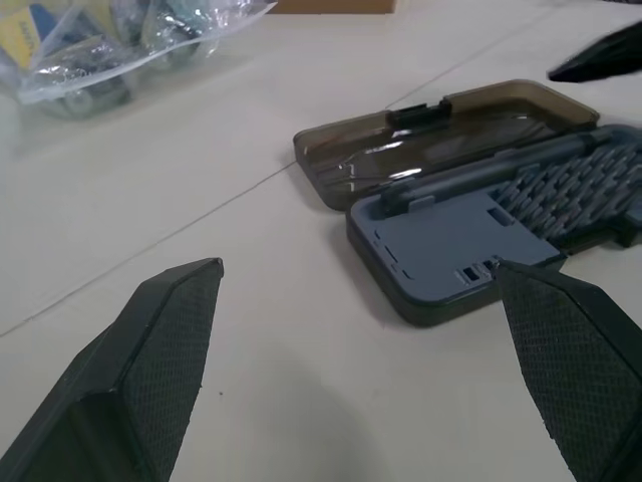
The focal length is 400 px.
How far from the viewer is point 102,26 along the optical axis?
0.389m

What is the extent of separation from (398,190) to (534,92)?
0.189 meters

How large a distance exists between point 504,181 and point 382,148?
8.8cm

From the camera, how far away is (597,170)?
0.748ft

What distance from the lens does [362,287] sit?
0.200 m

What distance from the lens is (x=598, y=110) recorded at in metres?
0.315

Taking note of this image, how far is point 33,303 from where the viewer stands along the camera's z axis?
211 millimetres

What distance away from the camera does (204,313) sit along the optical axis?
0.090 m

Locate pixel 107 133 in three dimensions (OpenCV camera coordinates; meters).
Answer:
(-0.195, -0.100, 0.356)

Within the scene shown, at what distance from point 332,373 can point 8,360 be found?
0.509 feet

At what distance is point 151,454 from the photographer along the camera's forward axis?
0.208 ft

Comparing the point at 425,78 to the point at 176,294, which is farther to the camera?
the point at 425,78

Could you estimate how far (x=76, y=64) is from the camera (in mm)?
318

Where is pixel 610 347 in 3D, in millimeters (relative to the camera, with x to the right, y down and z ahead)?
(47, 17, 63)

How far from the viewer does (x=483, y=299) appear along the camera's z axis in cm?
18.3

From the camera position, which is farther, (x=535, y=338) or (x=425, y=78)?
(x=425, y=78)

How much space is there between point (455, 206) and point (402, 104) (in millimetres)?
164

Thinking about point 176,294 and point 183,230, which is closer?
point 176,294

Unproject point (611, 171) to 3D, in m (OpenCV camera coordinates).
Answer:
(0.168, -0.042, 0.227)

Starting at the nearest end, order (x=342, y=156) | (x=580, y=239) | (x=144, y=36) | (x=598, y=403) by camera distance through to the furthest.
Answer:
1. (x=598, y=403)
2. (x=580, y=239)
3. (x=342, y=156)
4. (x=144, y=36)

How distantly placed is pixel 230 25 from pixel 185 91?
0.080 meters

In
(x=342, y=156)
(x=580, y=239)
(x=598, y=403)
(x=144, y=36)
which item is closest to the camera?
(x=598, y=403)
